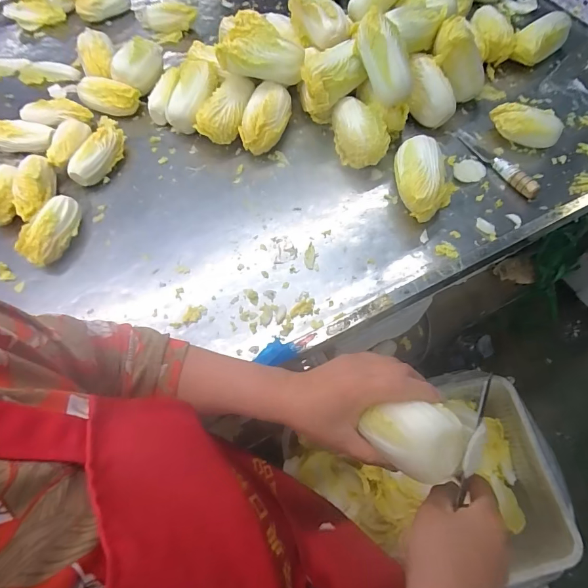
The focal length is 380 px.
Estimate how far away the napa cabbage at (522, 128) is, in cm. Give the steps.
Opposite edges: (489, 115), (562, 131)
True span ≈ 13.4 cm
Span in the image = √((562 − 489)² + (131 − 115)²) = 75 px
Depth = focal length × true span / span in the image = 380 × 13.4 / 75 = 67.9 cm
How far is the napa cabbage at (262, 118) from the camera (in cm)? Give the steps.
Opposite edges: (282, 85), (250, 153)
True span ≈ 13.3 cm
Span in the image = √((282 − 250)² + (153 − 85)²) = 75 px
Depth = focal length × true span / span in the image = 380 × 13.3 / 75 = 67.4 cm
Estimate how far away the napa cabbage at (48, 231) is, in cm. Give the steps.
Opposite edges: (24, 258), (78, 203)
True span ≈ 11.6 cm
Span in the image = √((78 − 24)² + (258 − 203)²) = 77 px
Depth = focal length × true span / span in the image = 380 × 11.6 / 77 = 57.2 cm
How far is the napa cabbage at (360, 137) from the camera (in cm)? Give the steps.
Opposite edges: (354, 97), (355, 169)
True span ≈ 12.4 cm
Span in the image = √((355 − 354)² + (169 − 97)²) = 72 px
Depth = focal length × true span / span in the image = 380 × 12.4 / 72 = 65.4 cm
